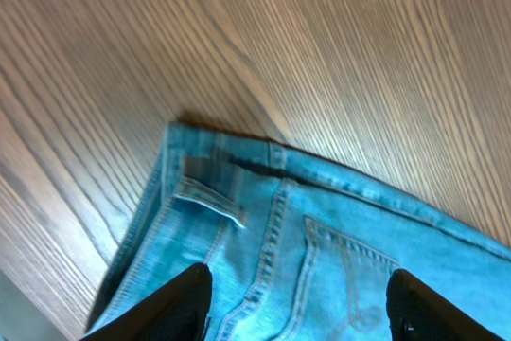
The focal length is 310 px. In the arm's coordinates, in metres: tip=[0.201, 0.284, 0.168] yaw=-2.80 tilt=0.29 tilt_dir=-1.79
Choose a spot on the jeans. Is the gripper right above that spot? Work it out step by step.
Jeans: at (302, 231)
Spot straight below the gripper: (268, 167)
Gap right in the picture: about 0.030 m
Gap up in the picture: about -0.059 m
Picture right, in the arm's axes = (cos(yaw), sin(yaw)) = (cos(-2.80), sin(-2.80)) = (-0.942, -0.335)
Picture up, in the arm's axes = (-sin(yaw), cos(yaw)) = (0.335, -0.942)
Move = gap right * picture right + gap up * picture up = 0.030 * (-0.942, -0.335) + (-0.059) * (0.335, -0.942) = (-0.048, 0.046) m
Goal = tip + move = (0.201, 0.284) + (-0.048, 0.046) = (0.153, 0.330) m
Length of the move = sqrt((-0.048)^2 + 0.046^2) = 0.066 m
Lined up (within 0.02 m)? 0.066 >= 0.02, so no
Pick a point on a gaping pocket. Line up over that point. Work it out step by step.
Gaping pocket: at (337, 313)
Spot straight below the gripper: (268, 167)
Gap right in the picture: about 0.065 m
Gap up in the picture: about -0.143 m
Picture right, in the arm's axes = (cos(yaw), sin(yaw)) = (cos(-2.80), sin(-2.80)) = (-0.942, -0.335)
Picture up, in the arm's axes = (-sin(yaw), cos(yaw)) = (0.335, -0.942)
Move = gap right * picture right + gap up * picture up = 0.065 * (-0.942, -0.335) + (-0.143) * (0.335, -0.942) = (-0.109, 0.113) m
Goal = tip + move = (0.201, 0.284) + (-0.109, 0.113) = (0.092, 0.397) m
Length of the move = sqrt((-0.109)^2 + 0.113^2) = 0.157 m
Lined up to begin with (within 0.02 m)? 0.157 >= 0.02, so no
